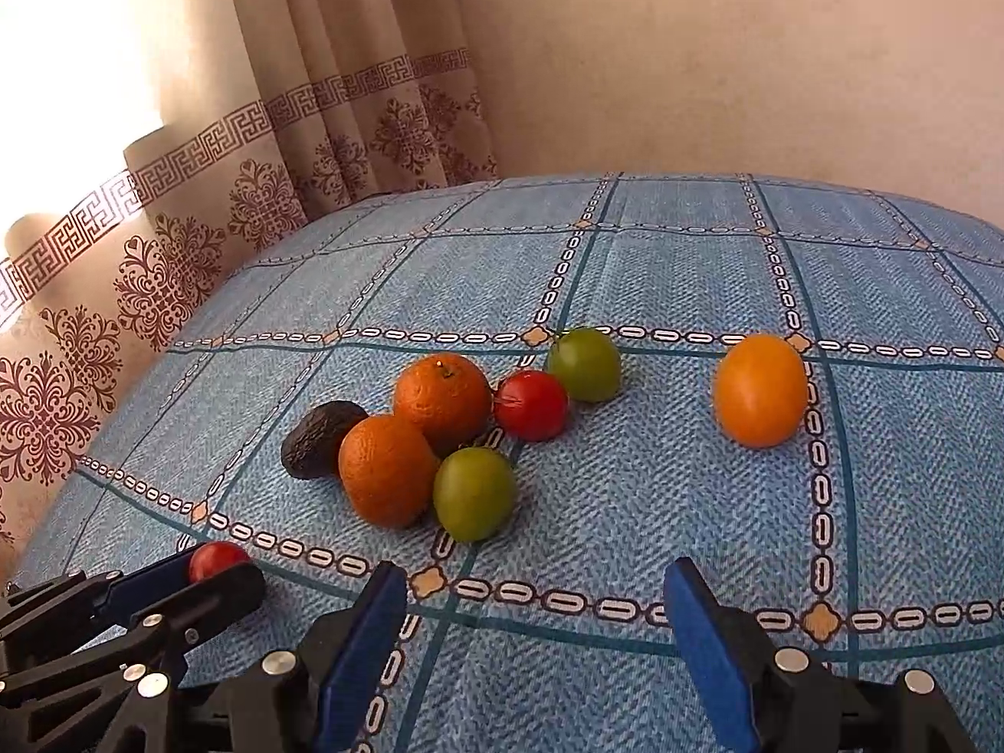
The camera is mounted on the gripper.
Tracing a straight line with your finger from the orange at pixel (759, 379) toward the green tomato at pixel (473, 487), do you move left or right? left
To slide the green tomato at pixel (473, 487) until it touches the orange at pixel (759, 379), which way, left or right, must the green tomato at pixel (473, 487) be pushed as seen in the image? right
